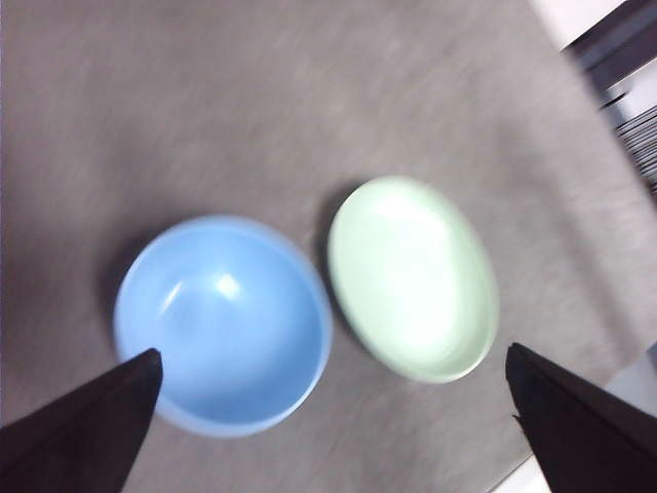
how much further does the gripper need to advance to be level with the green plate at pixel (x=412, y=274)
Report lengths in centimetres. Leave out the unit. 32.6
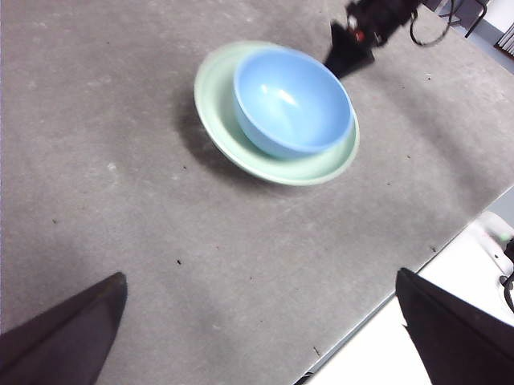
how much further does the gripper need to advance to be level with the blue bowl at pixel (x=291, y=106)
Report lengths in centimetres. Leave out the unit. 39.0
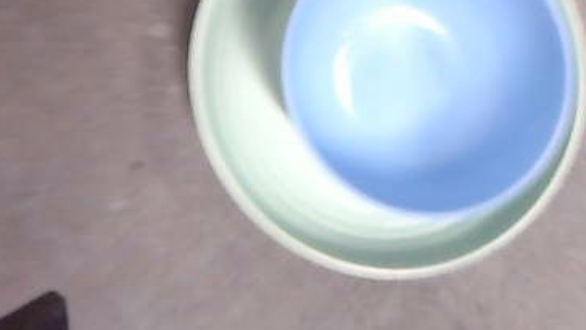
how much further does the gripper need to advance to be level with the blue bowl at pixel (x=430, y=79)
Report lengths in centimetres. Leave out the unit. 27.4
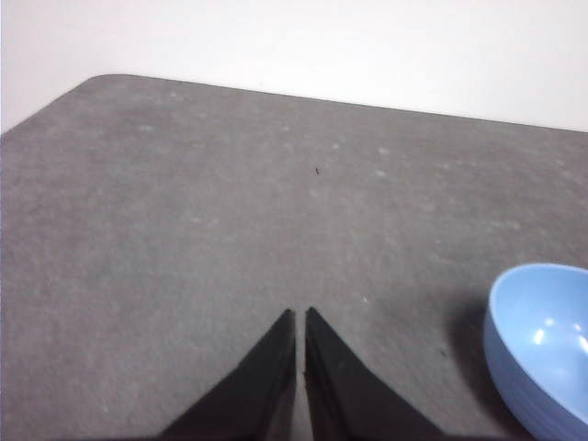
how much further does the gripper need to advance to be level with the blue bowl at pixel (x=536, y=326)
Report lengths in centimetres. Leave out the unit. 13.3
